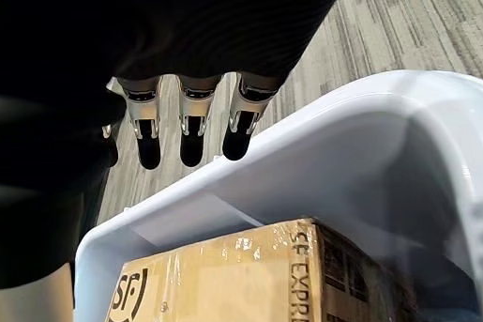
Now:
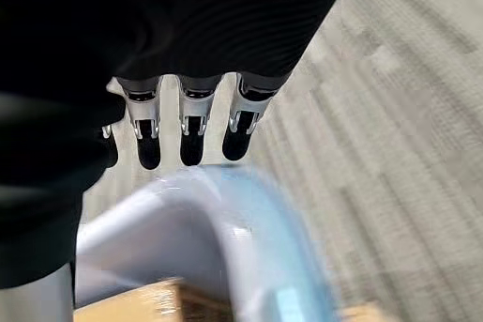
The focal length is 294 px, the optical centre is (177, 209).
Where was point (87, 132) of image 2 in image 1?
on the gripper
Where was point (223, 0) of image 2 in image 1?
on the gripper
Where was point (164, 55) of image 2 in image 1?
on the gripper
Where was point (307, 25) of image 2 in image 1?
on the gripper
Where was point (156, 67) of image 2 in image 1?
on the gripper
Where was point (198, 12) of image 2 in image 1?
on the gripper
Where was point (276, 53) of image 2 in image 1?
on the gripper
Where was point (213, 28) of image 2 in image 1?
on the gripper
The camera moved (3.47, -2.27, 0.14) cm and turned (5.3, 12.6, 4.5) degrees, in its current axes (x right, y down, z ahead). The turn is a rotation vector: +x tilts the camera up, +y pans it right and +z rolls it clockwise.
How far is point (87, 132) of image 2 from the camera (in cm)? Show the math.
Match in image 1: it moves with the camera, so can't triangulate
Depth by eye: about 5.4 cm
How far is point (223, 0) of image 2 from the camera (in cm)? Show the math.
Match in image 1: it moves with the camera, so can't triangulate
Depth by eye: about 6.0 cm
